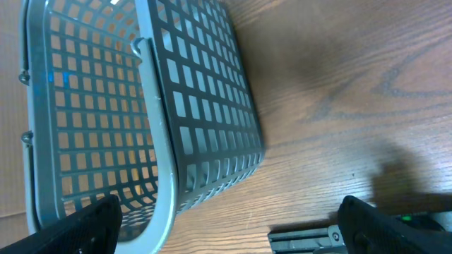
How far forward is the basket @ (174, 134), measured from the fingertips along where the gripper points?
A. 0.082 m B. 0.125 m
A.
how much to nudge the hand left or right for the basket
A. 0.039 m right B. 0.039 m left
B.
